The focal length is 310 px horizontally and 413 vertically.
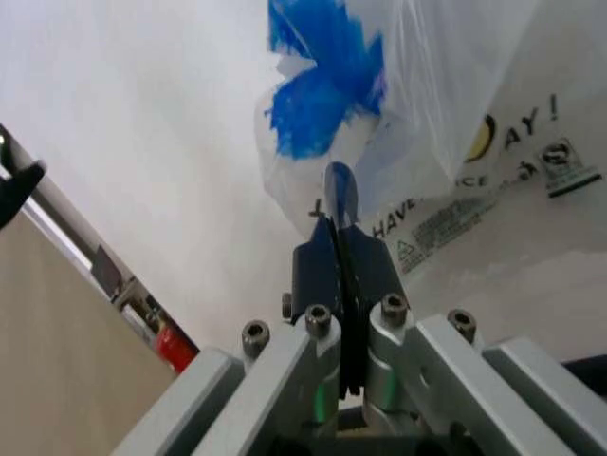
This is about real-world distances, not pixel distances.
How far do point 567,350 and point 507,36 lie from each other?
33.7 cm

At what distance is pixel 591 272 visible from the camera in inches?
14.18

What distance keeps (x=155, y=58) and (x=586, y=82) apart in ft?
1.795

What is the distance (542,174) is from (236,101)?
15.48 inches

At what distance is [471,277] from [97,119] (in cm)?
70.7

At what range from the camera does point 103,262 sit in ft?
9.455

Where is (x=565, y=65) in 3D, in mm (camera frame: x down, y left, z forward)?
(-117, -252, 288)

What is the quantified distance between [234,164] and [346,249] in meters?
0.422

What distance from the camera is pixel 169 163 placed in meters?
0.580

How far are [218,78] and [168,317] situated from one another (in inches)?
25.84

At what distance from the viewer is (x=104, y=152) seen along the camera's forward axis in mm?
650

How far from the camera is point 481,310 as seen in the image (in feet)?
1.459

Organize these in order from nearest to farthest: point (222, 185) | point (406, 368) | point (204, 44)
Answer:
point (406, 368)
point (204, 44)
point (222, 185)

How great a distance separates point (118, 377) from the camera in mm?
1812

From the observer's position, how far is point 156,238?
0.723 meters

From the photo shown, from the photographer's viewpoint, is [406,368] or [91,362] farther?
[91,362]

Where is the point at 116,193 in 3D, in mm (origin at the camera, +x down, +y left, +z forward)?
(-63, 423, 702)

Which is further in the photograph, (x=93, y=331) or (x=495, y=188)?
(x=93, y=331)

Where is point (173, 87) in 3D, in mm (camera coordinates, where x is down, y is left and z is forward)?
(-172, 206, 496)

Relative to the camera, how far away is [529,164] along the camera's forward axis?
0.336m

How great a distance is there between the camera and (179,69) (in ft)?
1.553

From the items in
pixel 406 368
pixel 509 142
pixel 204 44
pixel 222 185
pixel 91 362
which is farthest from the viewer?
pixel 91 362

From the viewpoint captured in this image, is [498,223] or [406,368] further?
[498,223]
